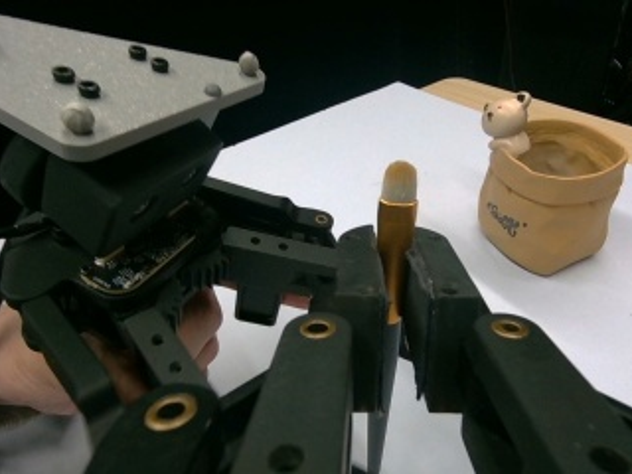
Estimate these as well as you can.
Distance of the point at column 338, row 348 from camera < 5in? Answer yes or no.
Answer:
Yes.
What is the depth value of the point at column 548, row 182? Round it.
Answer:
9in.
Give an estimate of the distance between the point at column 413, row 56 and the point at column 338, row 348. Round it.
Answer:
44in.
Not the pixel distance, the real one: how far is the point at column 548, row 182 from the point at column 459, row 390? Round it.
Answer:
7in.
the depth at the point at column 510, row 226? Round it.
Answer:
10in.
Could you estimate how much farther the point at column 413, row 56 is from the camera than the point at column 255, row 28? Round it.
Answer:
9in.
